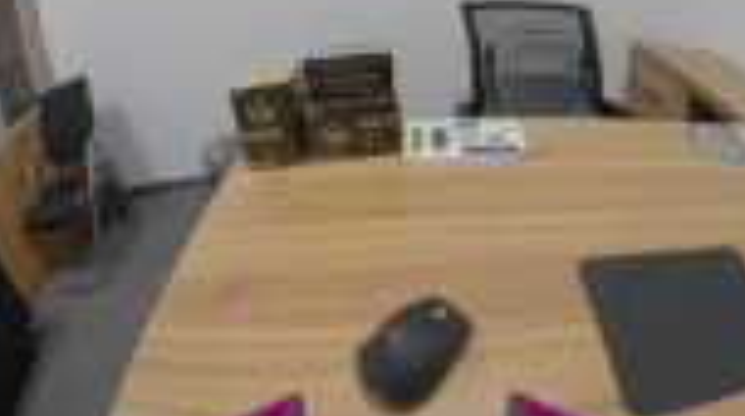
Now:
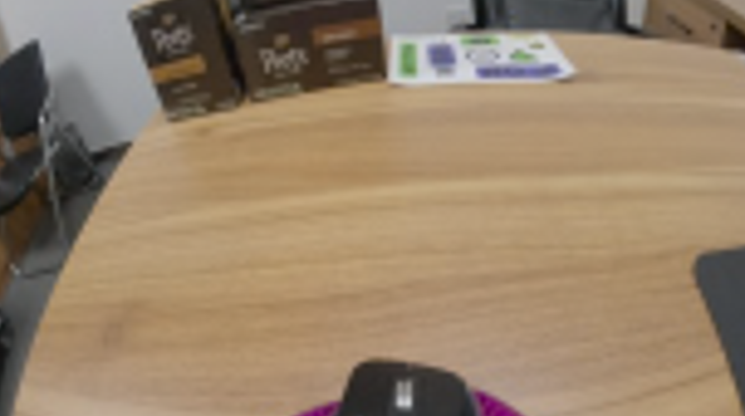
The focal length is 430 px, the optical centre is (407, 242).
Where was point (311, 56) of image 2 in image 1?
[353, 136]
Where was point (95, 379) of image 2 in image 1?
[217, 316]
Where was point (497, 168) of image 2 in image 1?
[465, 211]
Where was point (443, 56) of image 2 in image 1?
[440, 137]
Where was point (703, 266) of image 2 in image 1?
[585, 265]
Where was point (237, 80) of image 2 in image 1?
[302, 147]
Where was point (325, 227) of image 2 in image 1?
[364, 239]
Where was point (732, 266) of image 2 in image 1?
[608, 266]
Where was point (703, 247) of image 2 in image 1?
[587, 255]
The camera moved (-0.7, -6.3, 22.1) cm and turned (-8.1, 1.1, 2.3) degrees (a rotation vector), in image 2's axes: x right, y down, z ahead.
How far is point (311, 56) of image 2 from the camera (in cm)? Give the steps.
Match in image 1: (353, 136)
Lens distortion: too large to triangulate
Estimated depth ~ 39.7 cm
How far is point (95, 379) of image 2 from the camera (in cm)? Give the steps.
Match in image 1: (217, 316)
Lens distortion: too large to triangulate
Estimated depth ~ 21.7 cm
